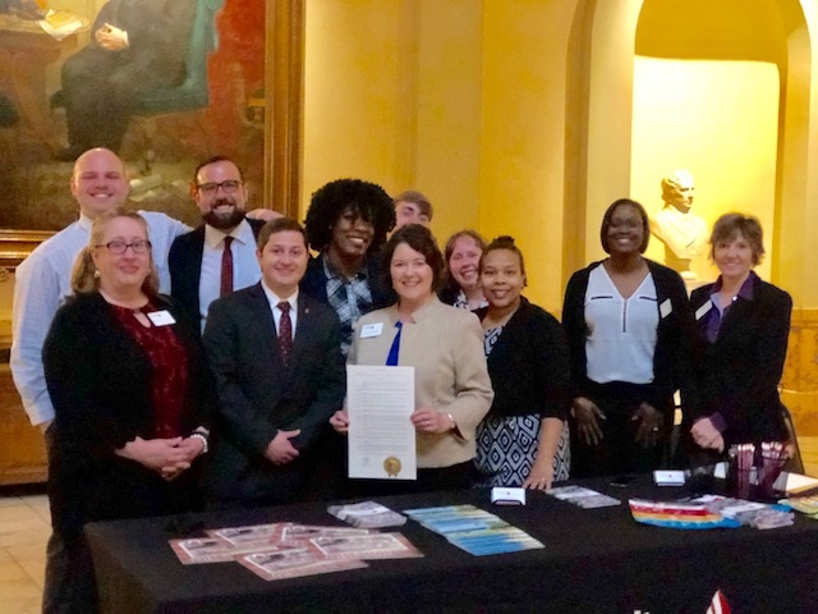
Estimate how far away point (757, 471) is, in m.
3.482
